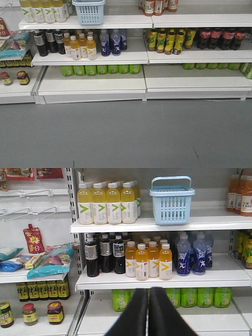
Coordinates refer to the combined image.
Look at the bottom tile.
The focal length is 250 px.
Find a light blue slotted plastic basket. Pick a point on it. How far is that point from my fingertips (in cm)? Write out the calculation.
Where the fingertips would meet: at (148, 304), depth ≈ 12.0 cm
Light blue slotted plastic basket: at (172, 207), depth ≈ 109.5 cm
Forward = object depth - fingertip depth = 109.5 - 12.0 = 97.5 cm
Right of the fingertips ≈ 10.5 cm
Down from the fingertips ≈ -18.3 cm
Straight-line distance = √(forward² + right² + down²) = √(97.5² + 10.5² + (-18.3)²) = 99.8 cm
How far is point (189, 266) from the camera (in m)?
1.30
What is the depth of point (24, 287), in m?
1.52
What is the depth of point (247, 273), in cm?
132.5
